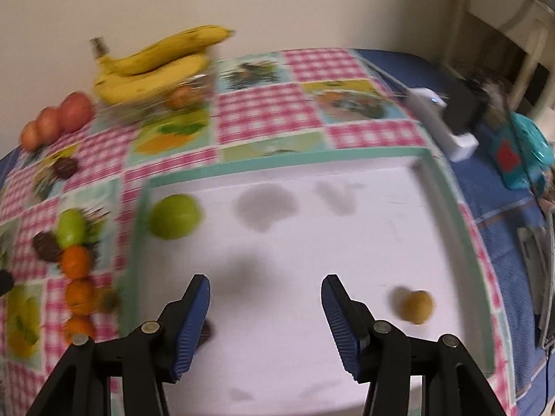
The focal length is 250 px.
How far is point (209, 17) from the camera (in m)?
0.31
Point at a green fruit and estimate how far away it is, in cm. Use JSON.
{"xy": [175, 215], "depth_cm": 18.9}
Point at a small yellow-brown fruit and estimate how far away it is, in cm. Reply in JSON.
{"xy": [416, 306], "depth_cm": 14.8}
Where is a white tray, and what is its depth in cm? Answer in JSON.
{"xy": [298, 336], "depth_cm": 16.7}
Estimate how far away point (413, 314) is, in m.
0.15
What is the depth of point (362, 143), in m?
0.24
